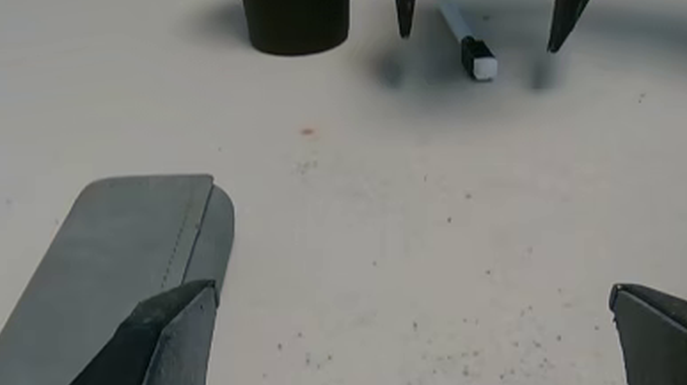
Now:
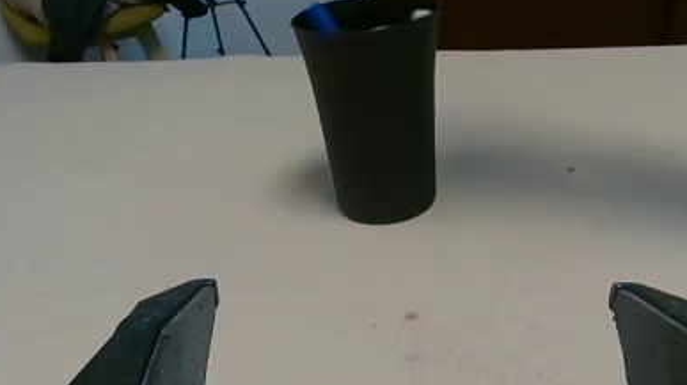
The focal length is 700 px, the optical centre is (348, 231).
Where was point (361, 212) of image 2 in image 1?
[271, 42]
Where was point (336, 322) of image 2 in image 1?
[233, 136]
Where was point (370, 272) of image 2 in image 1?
[273, 96]
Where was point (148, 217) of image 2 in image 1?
[50, 45]
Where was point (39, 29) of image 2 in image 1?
out of view
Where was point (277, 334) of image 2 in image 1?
[171, 145]
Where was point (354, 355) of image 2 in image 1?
[246, 163]
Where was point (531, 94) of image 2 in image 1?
out of view
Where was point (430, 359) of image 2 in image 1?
[322, 167]
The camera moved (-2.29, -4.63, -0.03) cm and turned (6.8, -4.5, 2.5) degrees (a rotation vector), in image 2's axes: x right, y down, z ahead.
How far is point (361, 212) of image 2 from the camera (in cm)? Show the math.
Same point in image 1: (271, 42)
Lens distortion: small
With the camera's turn undone = (271, 42) rotated by (-6.8, 4.5, -2.5) degrees = (321, 132)
Disparity in y = 132 - 212 = -80 px
Pixels from centre = 132 - 231 = -99 px
Depth = (focal length · move down - pixels from centre · move ahead) / disparity = (700 · (-4.63) - (-99) · (-0.03)) / (-80) = (-3241 - 2.97) / (-80) = -3243.97 / (-80) = 40.5 cm
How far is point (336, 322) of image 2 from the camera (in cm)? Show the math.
Same point in image 1: (233, 136)
Lens distortion: small
With the camera's turn undone = (233, 136) rotated by (-6.8, 4.5, -2.5) degrees = (287, 224)
Disparity in y = 224 - 322 = -98 px
Pixels from centre = 224 - 231 = -7 px
Depth = (focal length · move down - pixels from centre · move ahead) / disparity = (700 · (-4.63) - (-7) · (-0.03)) / (-98) = (-3241 - 0.21) / (-98) = -3241.21 / (-98) = 33.1 cm
